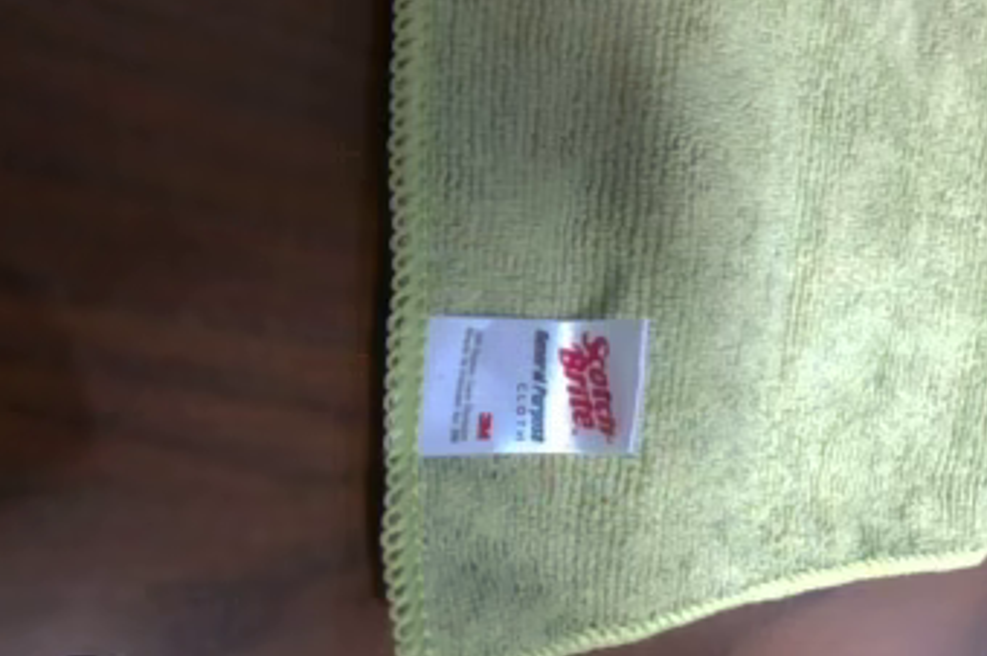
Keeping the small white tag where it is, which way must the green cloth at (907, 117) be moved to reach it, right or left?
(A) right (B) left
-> B
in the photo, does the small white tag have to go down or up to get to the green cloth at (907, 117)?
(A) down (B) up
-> B
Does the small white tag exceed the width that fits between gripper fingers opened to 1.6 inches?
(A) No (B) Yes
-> A
